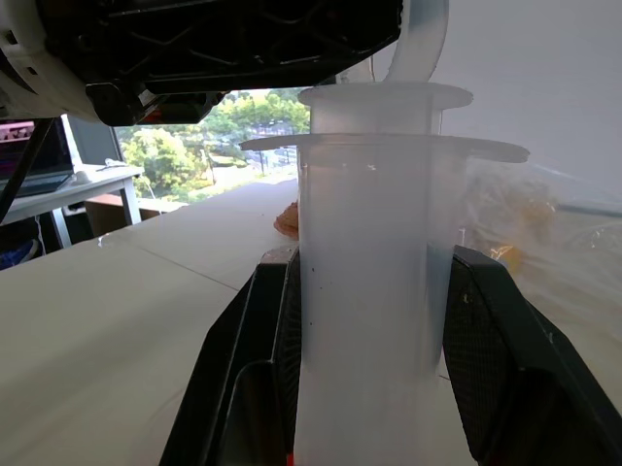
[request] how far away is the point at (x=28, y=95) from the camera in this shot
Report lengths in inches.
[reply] 5.3 in
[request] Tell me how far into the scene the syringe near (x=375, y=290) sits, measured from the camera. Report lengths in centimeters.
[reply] 8.0 cm
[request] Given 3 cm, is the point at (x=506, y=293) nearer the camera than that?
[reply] no
